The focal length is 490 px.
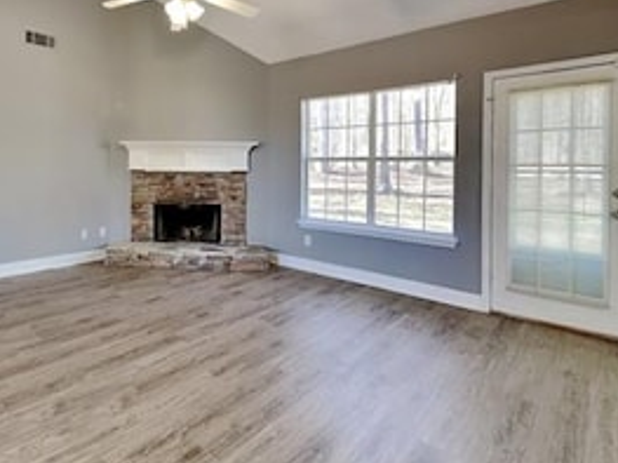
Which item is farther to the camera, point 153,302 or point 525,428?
point 153,302

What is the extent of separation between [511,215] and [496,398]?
6.63 ft

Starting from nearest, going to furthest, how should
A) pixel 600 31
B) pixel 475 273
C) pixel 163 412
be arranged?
pixel 163 412 < pixel 600 31 < pixel 475 273

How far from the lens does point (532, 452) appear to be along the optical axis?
2.59 m

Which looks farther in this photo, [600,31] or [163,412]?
[600,31]

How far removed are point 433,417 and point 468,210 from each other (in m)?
2.53

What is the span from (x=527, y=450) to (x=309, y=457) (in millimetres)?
975

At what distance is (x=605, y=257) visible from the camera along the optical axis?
4.36m

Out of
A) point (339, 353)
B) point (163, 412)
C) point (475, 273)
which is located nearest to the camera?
point (163, 412)

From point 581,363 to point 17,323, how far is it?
3.90 meters

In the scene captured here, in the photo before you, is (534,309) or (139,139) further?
(139,139)

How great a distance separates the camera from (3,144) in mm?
4631

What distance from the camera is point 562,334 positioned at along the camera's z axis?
4396 millimetres

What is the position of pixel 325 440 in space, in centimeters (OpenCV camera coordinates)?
(1, 92, 244)

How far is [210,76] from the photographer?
19.7 ft

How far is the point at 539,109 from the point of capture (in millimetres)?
4520

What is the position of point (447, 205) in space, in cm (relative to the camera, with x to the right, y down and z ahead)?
(116, -29, 512)

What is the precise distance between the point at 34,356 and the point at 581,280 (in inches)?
159

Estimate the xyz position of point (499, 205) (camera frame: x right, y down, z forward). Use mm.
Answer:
(1473, -268, 4745)

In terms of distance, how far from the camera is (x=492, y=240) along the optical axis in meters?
4.81

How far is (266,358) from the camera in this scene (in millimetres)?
3323

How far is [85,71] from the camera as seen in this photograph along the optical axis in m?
5.40

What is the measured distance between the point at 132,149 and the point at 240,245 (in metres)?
1.88
